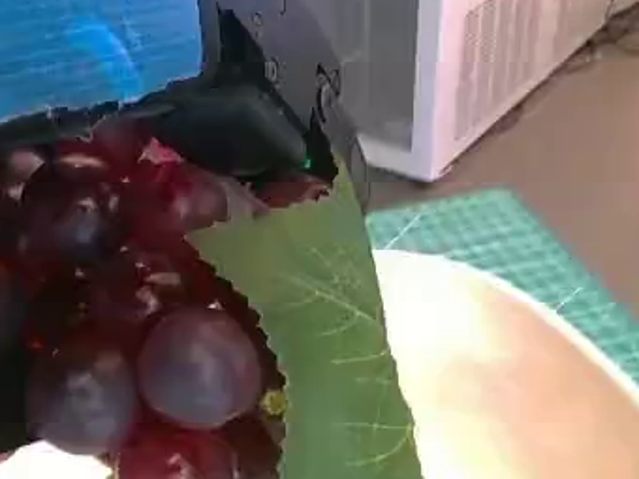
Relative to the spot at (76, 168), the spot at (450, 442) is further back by 16.2 centimetres.
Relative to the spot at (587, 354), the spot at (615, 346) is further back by 7.4 centimetres.
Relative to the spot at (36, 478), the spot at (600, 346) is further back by 8.5 centimetres.
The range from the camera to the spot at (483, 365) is 27.9 centimetres.
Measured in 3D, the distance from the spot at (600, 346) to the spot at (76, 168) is 27.2 centimetres.
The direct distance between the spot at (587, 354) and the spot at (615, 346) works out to 8.3 centimetres.
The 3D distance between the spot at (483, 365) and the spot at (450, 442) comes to 3.1 centimetres.
